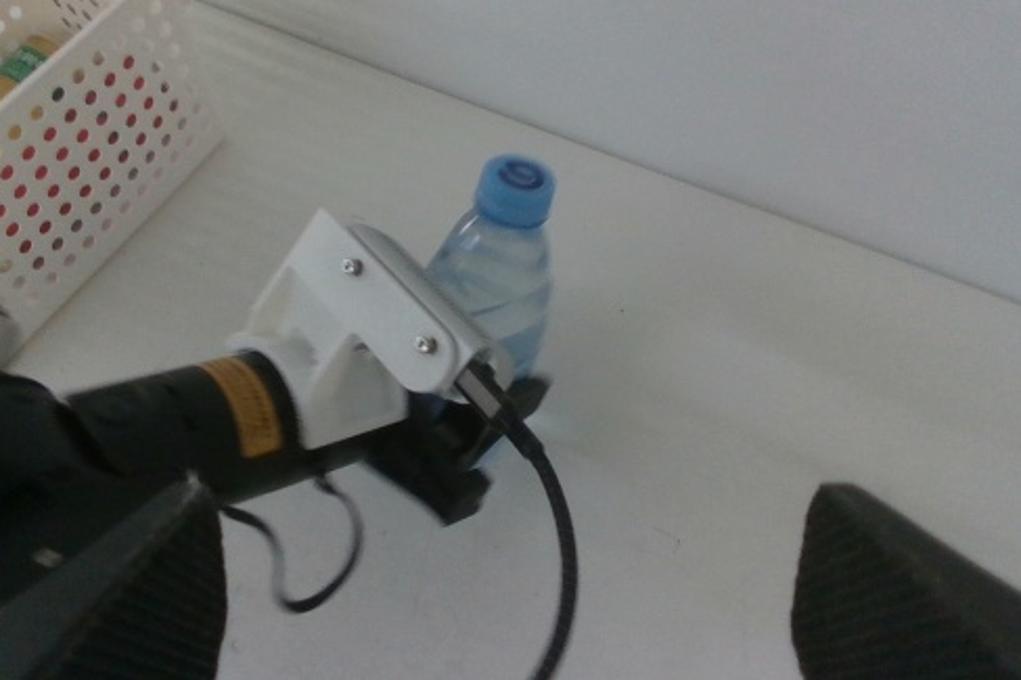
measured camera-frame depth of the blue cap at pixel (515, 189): 14.2 inches
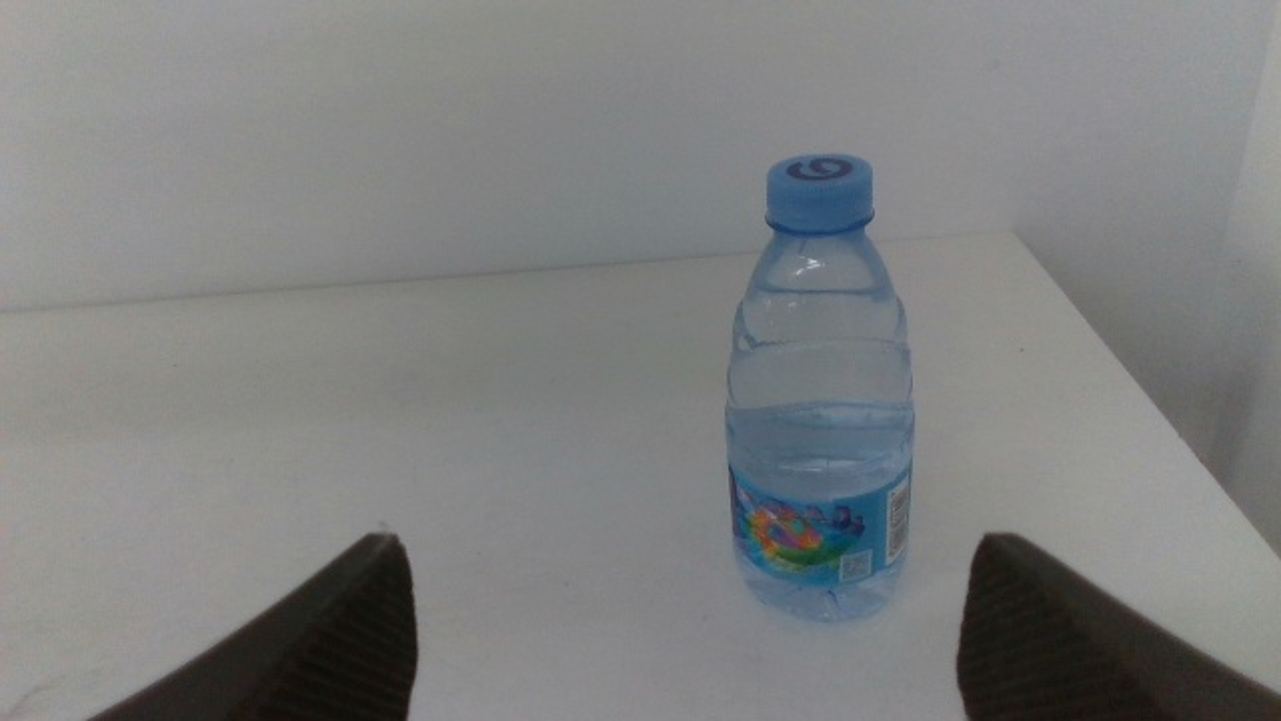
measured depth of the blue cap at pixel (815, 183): 10.0 inches
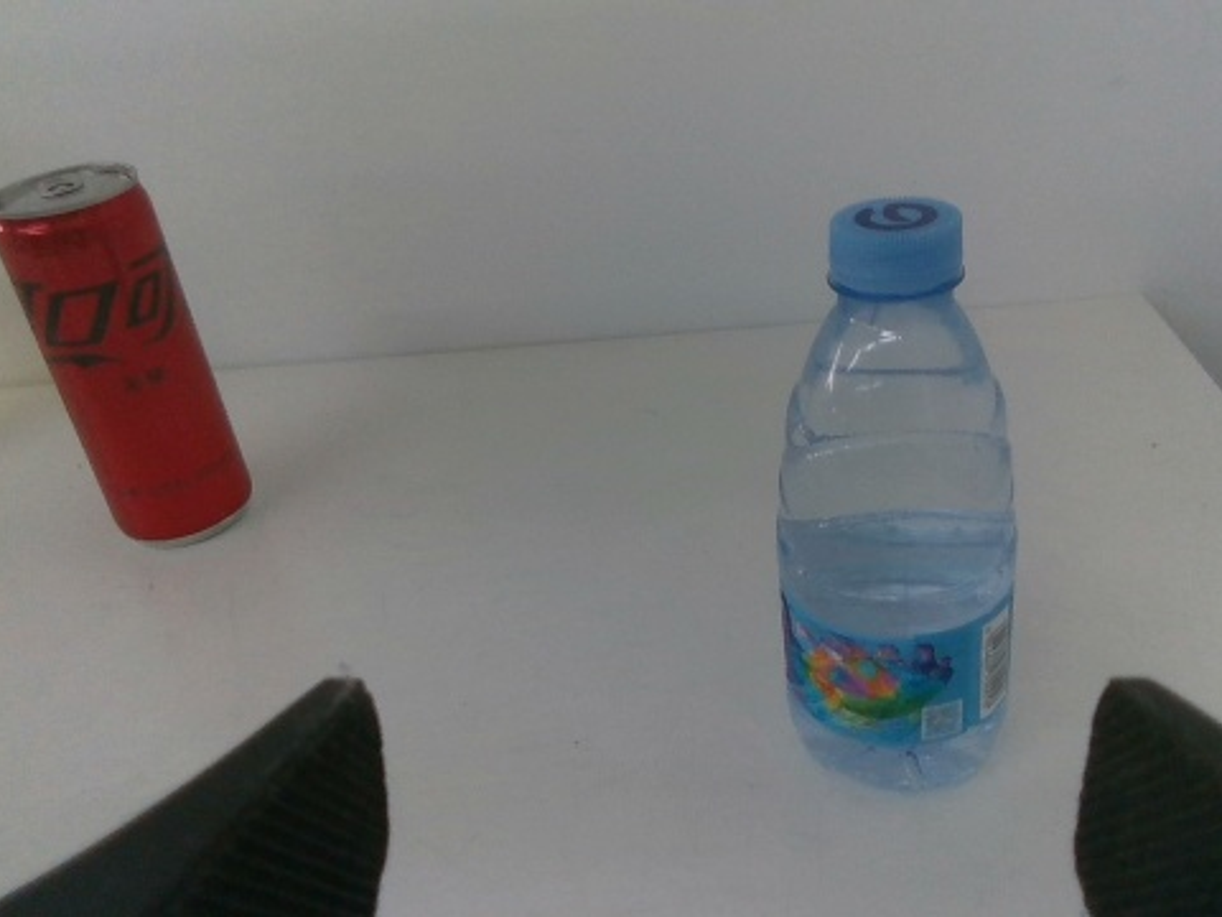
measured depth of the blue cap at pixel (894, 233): 10.0 inches
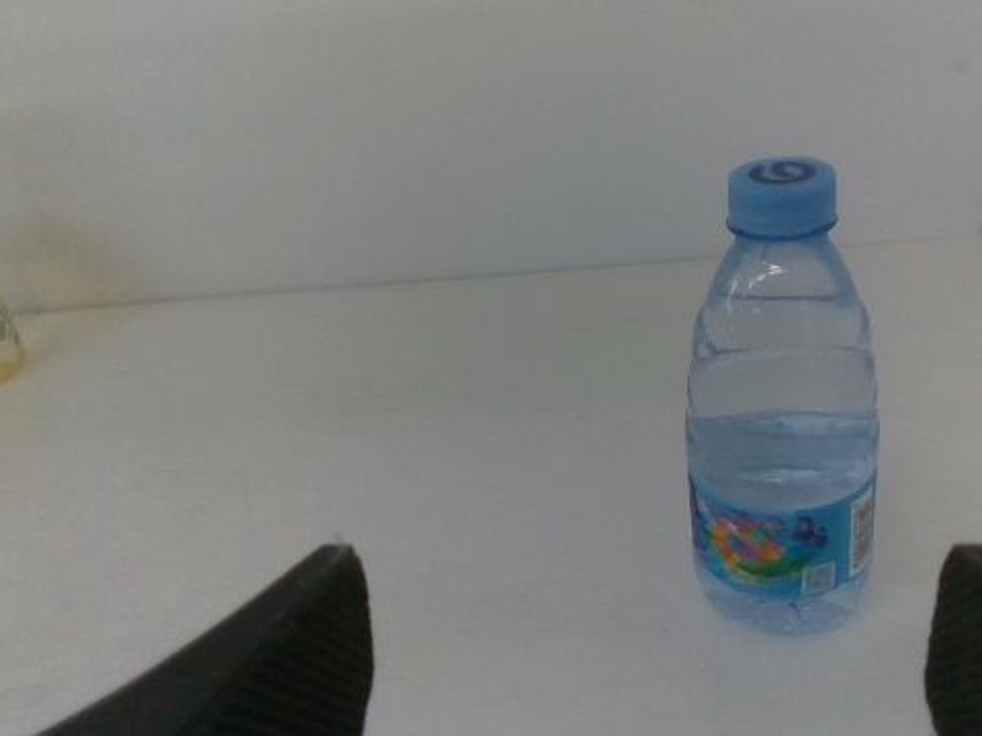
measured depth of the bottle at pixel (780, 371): 11.0 inches
